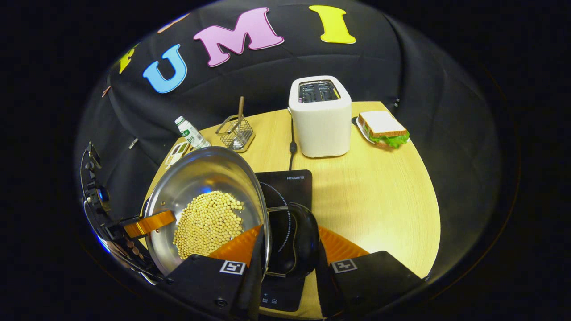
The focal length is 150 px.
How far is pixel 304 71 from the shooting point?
515 mm

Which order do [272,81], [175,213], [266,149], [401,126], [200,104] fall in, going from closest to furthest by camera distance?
1. [175,213]
2. [401,126]
3. [266,149]
4. [272,81]
5. [200,104]

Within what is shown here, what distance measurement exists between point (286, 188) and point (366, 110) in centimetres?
41.6

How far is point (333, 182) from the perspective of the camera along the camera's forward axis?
0.300 meters

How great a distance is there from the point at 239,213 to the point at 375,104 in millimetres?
577

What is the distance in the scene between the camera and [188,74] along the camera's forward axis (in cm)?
47.6

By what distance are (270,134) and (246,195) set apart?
1.089 feet

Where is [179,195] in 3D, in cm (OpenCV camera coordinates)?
(-20.9, 7.0, 21.6)

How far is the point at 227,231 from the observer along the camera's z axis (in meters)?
0.177

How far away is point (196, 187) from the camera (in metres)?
0.225

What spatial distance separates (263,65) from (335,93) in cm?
46.3

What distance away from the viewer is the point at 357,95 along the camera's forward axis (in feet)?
1.933

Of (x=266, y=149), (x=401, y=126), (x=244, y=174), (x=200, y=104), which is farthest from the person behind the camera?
(x=200, y=104)

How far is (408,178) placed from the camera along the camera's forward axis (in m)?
0.237

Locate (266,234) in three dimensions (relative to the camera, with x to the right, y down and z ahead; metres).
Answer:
(-0.017, 0.067, 0.107)

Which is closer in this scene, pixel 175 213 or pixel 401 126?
pixel 175 213

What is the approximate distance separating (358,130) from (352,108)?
0.490ft

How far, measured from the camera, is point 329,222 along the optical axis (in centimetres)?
24.5

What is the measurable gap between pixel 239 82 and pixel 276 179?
59.7 centimetres

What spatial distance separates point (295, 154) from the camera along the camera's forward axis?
38.3 centimetres

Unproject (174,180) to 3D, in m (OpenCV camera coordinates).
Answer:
(-0.210, 0.035, 0.207)

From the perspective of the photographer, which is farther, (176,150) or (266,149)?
(176,150)

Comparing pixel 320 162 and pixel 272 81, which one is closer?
pixel 320 162
